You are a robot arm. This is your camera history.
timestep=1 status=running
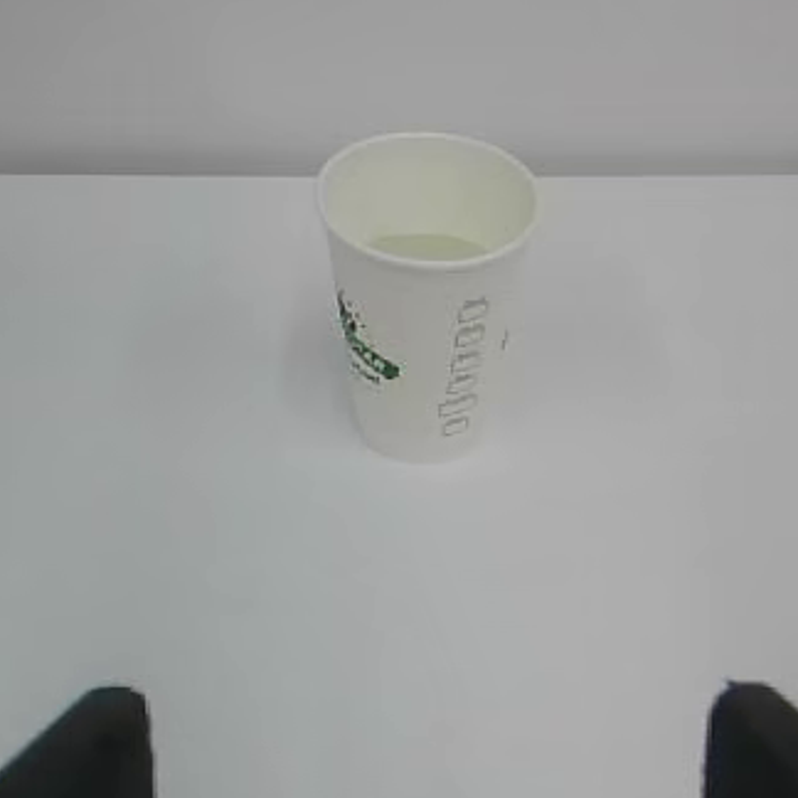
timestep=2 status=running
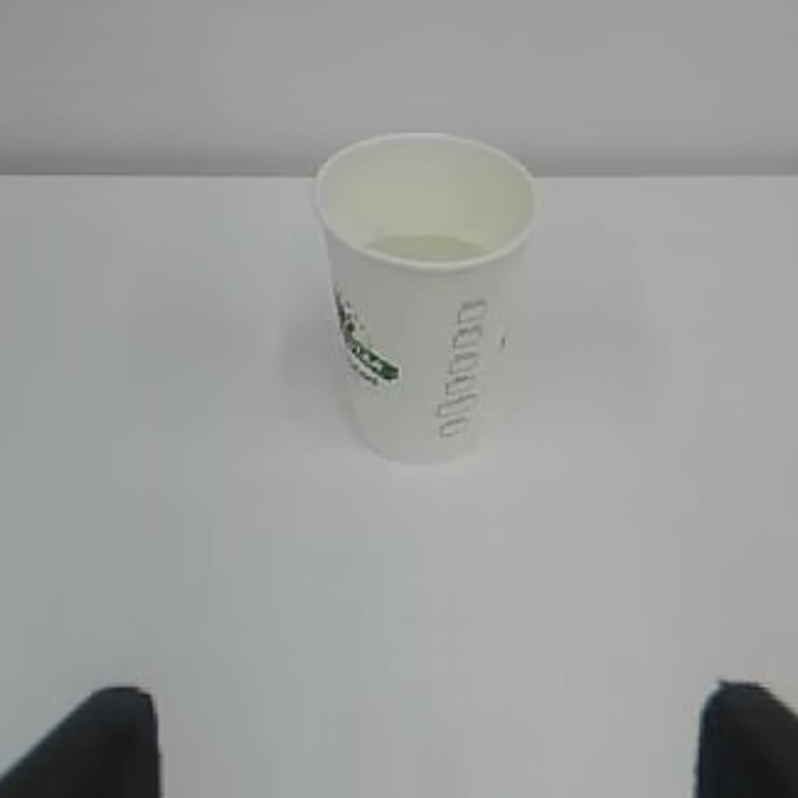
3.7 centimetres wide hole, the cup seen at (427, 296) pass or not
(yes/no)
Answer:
no
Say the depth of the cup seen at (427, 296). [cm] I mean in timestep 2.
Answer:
approx. 43.4 centimetres
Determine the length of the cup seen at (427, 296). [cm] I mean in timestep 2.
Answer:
approx. 12.9 centimetres
